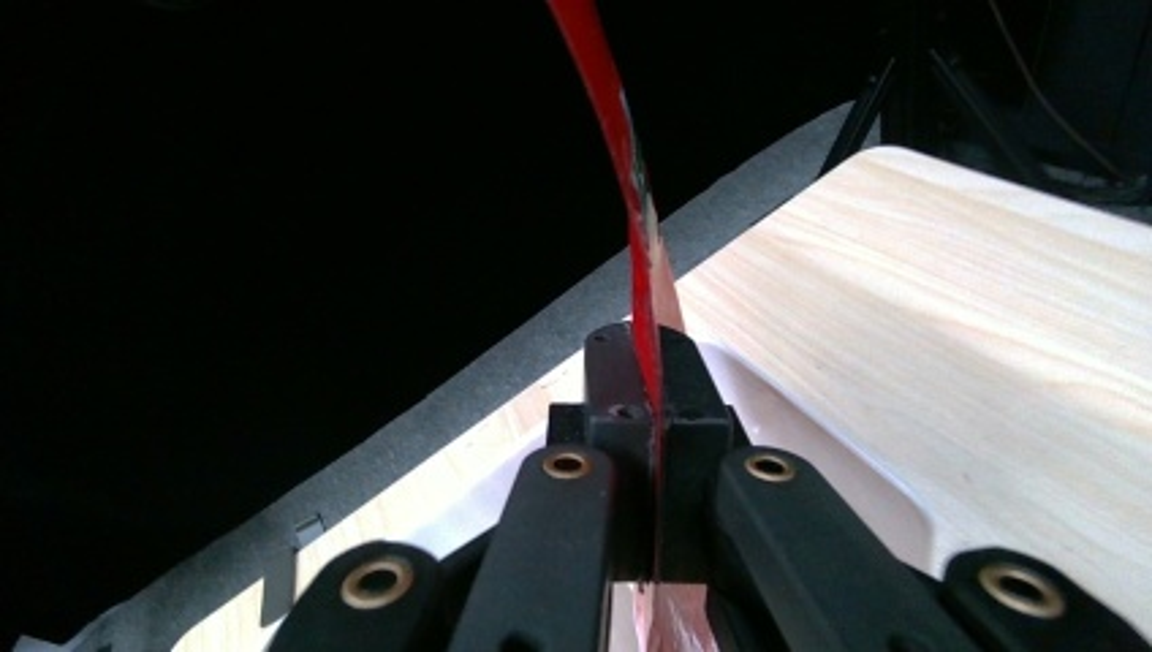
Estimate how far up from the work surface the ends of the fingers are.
19.9 centimetres
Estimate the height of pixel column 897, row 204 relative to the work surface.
0.0 centimetres
